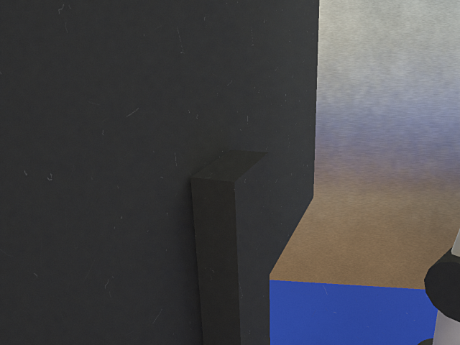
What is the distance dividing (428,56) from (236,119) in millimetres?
672

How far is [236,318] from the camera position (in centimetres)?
22.6

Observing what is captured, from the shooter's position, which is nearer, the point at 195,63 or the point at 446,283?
the point at 195,63

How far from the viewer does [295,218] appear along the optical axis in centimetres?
45.2

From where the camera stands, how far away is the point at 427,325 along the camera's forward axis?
491 millimetres

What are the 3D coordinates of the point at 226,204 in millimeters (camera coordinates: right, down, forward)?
(-2, 17, 204)

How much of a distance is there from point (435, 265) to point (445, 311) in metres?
0.044

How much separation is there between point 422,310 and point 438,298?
0.608 feet

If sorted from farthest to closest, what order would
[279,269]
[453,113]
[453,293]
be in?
[279,269] > [453,113] > [453,293]

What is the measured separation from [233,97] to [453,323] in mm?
295

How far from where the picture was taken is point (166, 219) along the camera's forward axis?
0.192 metres

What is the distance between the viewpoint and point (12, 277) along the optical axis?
115 mm

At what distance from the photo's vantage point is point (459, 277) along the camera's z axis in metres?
0.337

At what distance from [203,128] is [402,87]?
705 mm

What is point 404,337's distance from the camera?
1.553ft

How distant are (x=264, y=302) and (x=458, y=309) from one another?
19.3 centimetres

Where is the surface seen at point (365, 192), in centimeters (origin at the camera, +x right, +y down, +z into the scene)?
(30.5, 4.4, 88.8)

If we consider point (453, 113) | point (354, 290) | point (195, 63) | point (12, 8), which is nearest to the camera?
point (12, 8)

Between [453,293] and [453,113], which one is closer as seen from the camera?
[453,293]

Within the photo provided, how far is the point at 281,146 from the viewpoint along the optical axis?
370mm

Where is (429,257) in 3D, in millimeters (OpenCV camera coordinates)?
(462, 197, 914)

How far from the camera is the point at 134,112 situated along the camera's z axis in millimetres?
161
